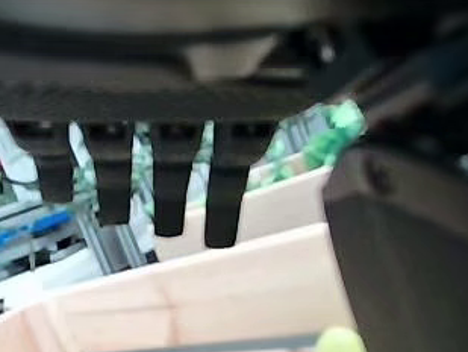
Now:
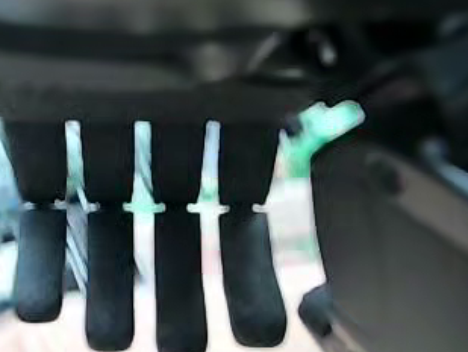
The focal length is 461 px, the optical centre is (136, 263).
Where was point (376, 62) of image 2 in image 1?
on the gripper
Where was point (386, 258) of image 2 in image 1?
on the gripper
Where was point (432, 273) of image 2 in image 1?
on the gripper
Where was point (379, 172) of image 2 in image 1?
on the gripper
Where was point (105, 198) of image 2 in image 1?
moved
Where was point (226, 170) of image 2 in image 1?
on the gripper
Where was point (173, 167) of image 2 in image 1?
on the gripper
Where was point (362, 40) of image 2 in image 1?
on the gripper
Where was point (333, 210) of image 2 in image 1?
on the gripper
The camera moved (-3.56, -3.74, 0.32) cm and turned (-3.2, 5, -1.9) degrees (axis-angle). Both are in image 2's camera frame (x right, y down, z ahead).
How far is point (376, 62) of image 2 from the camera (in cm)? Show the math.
Match in image 1: it moves with the camera, so can't triangulate
Estimated depth: about 6.1 cm
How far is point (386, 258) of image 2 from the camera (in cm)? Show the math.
Match in image 1: it moves with the camera, so can't triangulate
Estimated depth: about 7.5 cm
